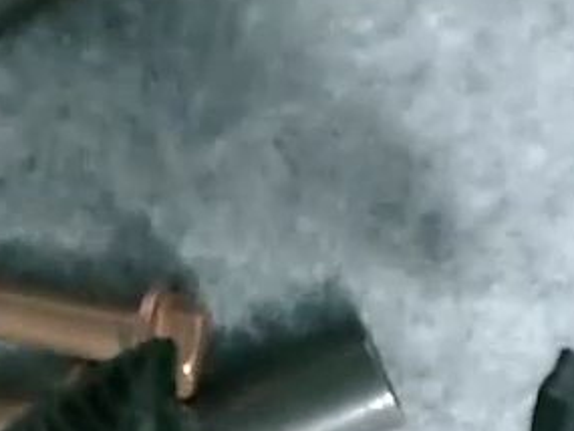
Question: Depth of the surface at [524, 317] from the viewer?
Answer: 143 mm.

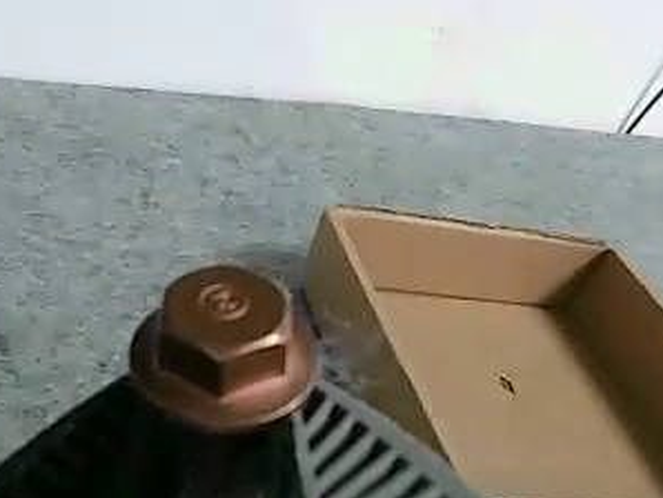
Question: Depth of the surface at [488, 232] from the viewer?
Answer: 451 mm.

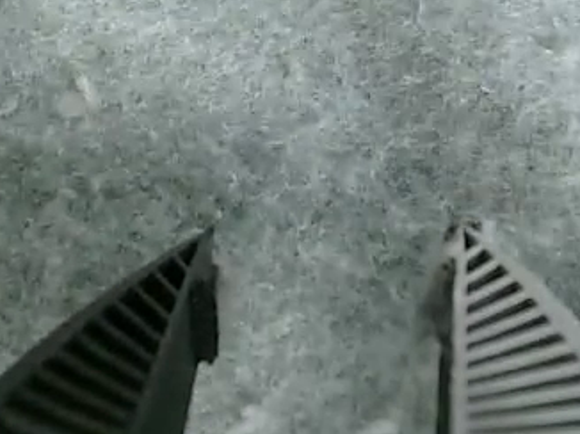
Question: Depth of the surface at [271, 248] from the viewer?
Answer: 187 mm.

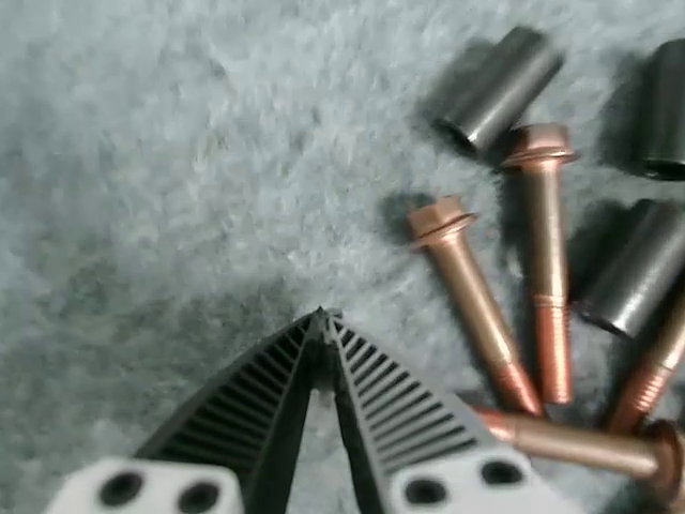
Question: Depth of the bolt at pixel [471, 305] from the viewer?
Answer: 128 mm.

